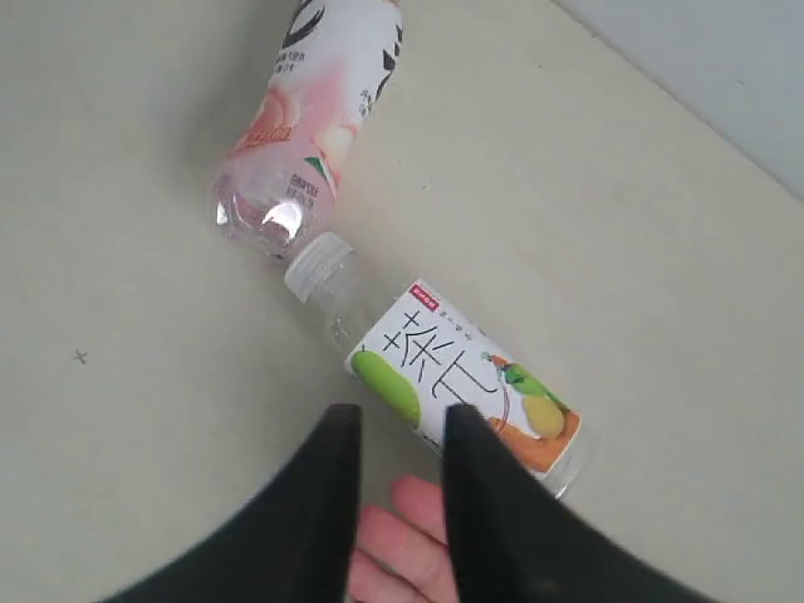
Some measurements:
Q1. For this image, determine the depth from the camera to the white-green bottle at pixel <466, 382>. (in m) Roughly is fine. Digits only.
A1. 0.31

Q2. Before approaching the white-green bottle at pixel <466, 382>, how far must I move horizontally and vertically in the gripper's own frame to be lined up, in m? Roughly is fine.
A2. 0.04 to the right; 0.08 down

